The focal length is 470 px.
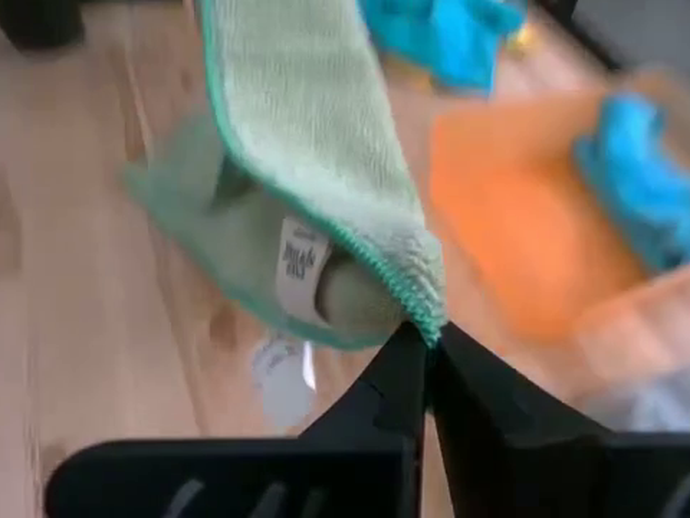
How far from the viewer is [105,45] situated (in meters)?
0.49

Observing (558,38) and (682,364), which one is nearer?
(682,364)

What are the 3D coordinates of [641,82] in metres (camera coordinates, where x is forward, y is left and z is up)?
(0.424, -0.286, 0.170)

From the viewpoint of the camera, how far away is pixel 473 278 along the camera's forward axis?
1.151 ft

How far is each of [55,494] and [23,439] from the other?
298mm

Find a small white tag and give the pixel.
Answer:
[299,259]

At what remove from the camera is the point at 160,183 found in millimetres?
385

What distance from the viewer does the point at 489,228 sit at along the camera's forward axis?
380 mm

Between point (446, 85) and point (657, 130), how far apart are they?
8.30 inches

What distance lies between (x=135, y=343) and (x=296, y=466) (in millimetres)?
308

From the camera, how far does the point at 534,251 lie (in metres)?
0.37

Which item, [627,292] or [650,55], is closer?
[627,292]

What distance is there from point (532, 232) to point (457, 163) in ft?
0.29

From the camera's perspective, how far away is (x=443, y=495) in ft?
0.86

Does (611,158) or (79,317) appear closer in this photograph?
(79,317)

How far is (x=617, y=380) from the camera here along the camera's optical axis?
0.31 meters

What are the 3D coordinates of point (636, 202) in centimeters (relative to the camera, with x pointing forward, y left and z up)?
(36.9, -24.4, 4.8)

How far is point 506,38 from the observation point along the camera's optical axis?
52.5 cm
